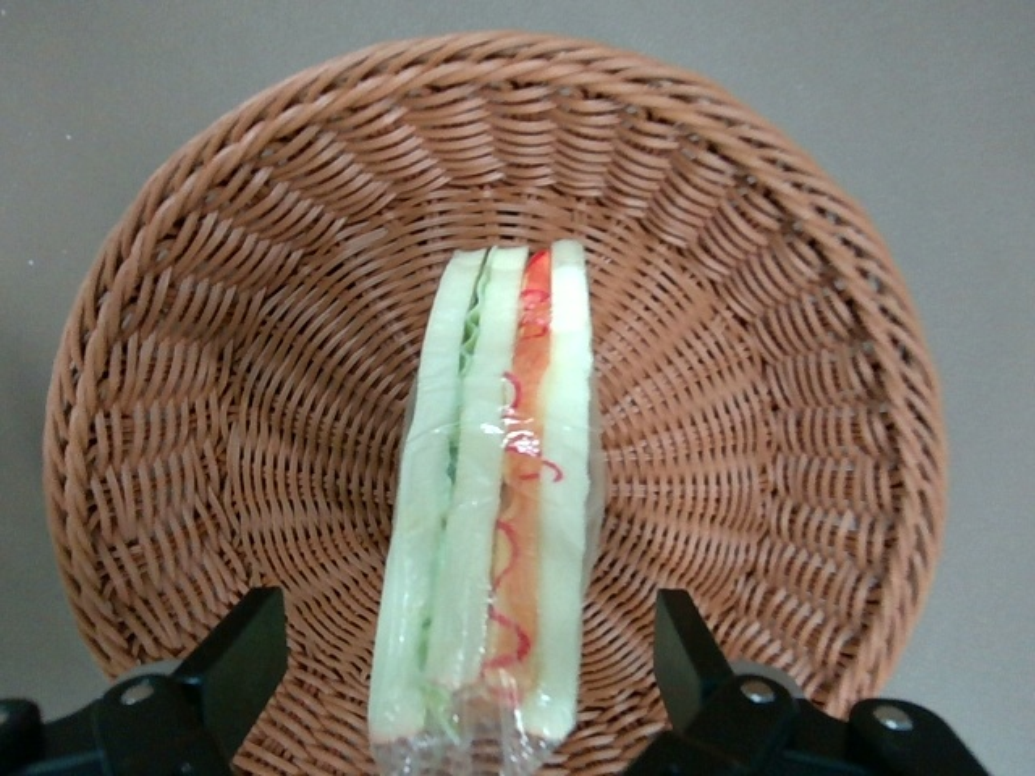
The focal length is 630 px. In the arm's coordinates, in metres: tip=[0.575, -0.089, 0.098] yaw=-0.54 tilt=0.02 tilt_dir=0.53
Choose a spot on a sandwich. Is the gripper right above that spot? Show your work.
Sandwich: at (494, 503)
Spot straight below the gripper: (475, 597)
Error right in the image: about 0.006 m
Error up in the image: about 0.027 m
Image right, in the arm's axes = (cos(yaw), sin(yaw)) = (cos(-0.54), sin(-0.54)) = (0.858, -0.514)
Image up, in the arm's axes = (-sin(yaw), cos(yaw)) = (0.514, 0.858)
Move = error right * image right + error up * image up = 0.006 * (0.858, -0.514) + 0.027 * (0.514, 0.858) = (0.019, 0.020) m
New position = tip + move = (0.575, -0.089) + (0.019, 0.020) = (0.594, -0.069) m
Distance to move = sqrt(0.019^2 + 0.020^2) = 0.028 m
Lined up (within 0.02 m)? 0.028 >= 0.02, so no
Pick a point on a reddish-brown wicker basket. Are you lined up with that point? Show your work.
Reddish-brown wicker basket: at (211, 354)
Spot straight below the gripper: (475, 597)
Error right in the image: about -0.100 m
Error up in the image: about 0.058 m
Image right, in the arm's axes = (cos(yaw), sin(yaw)) = (cos(-0.54), sin(-0.54)) = (0.858, -0.514)
Image up, in the arm's axes = (-sin(yaw), cos(yaw)) = (0.514, 0.858)
Move = error right * image right + error up * image up = -0.100 * (0.858, -0.514) + 0.058 * (0.514, 0.858) = (-0.056, 0.101) m
New position = tip + move = (0.575, -0.089) + (-0.056, 0.101) = (0.519, 0.012) m
Distance to move = sqrt((-0.056)^2 + 0.101^2) = 0.115 m
Lined up (within 0.02 m)? 0.115 >= 0.02, so no
